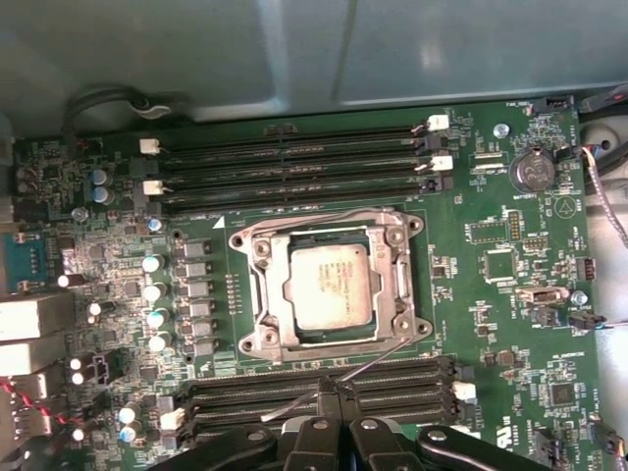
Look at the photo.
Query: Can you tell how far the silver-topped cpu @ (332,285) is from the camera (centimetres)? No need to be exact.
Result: 20 centimeters
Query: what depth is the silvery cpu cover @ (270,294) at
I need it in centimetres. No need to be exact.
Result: 20 centimeters
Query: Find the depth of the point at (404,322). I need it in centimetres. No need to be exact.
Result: 20 centimeters
